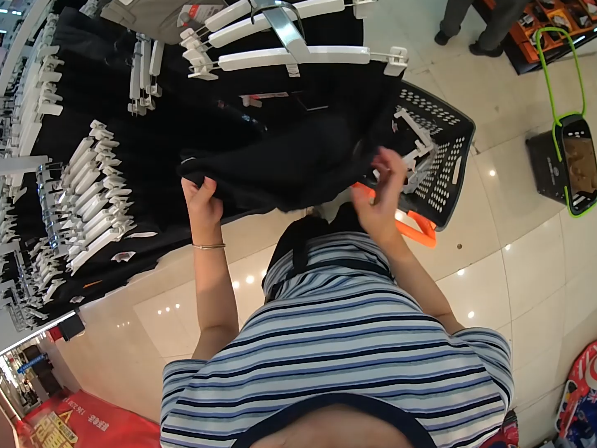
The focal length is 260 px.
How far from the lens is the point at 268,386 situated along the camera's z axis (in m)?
0.20

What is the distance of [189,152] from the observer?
28.4cm

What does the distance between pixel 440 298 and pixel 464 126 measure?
77.4cm

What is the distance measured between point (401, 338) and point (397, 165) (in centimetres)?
22.1

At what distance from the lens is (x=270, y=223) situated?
5.189 feet

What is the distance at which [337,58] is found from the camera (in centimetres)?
26.1

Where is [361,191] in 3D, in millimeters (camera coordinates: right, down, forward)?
(81, -42, 320)

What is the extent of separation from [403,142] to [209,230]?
103.8cm

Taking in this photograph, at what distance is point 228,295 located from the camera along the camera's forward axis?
1.391ft

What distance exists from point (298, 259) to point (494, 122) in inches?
59.11

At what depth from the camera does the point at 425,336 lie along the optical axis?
21.1cm

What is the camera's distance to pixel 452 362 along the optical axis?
0.18 metres

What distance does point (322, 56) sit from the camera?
0.859 ft

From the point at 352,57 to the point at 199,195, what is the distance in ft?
0.85

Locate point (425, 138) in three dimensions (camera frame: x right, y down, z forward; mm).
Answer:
(610, -415, 1066)

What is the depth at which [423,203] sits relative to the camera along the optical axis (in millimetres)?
1009

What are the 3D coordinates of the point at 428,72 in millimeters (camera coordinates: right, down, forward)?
(770, -912, 1179)
